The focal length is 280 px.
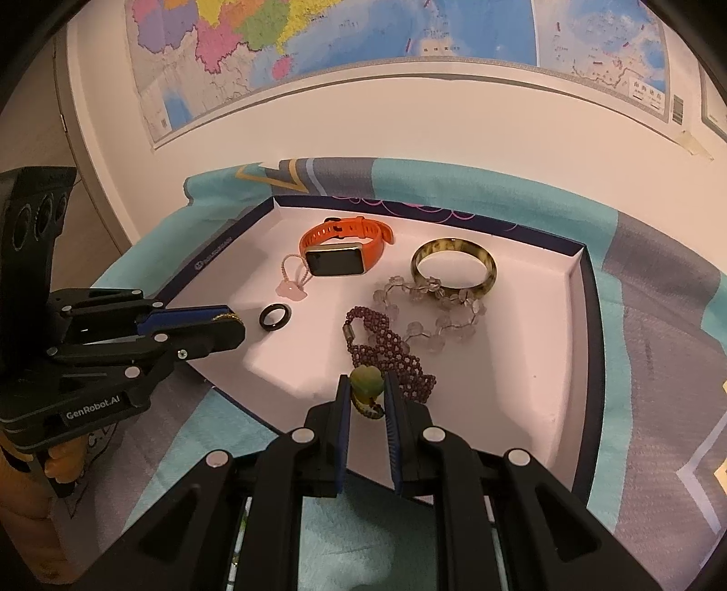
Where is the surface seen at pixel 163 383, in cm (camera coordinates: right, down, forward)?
(-14.9, 5.1, 16.2)

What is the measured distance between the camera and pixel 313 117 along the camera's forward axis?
0.265 meters

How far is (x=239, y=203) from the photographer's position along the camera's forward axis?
0.368m

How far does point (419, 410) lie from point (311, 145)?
0.326m

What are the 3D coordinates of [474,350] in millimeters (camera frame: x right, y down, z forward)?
(62, 21, 147)

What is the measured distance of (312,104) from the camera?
0.252 metres

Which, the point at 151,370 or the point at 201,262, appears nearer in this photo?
the point at 151,370

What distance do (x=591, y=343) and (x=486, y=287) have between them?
0.077 m

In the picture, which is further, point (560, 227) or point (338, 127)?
point (338, 127)

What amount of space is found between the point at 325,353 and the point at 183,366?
0.111 metres

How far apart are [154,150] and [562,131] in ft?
2.618

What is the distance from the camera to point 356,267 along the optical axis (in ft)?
0.641

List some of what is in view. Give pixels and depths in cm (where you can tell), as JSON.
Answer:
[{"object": "orange smartwatch", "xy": [341, 247], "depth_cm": 18.7}, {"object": "dark red beaded bracelet", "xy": [386, 355]}, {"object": "pink charm", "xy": [291, 288], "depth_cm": 19.4}, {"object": "mottled bangle", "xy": [454, 263]}, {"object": "shallow white tray", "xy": [522, 363], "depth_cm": 13.6}, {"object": "yellow-green jade pendant", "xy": [367, 382], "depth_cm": 11.9}]

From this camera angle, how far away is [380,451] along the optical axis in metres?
0.119

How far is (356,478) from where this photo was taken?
113 millimetres

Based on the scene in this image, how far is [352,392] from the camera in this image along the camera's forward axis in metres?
0.120

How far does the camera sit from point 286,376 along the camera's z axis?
0.154 metres

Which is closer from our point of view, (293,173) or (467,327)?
(467,327)
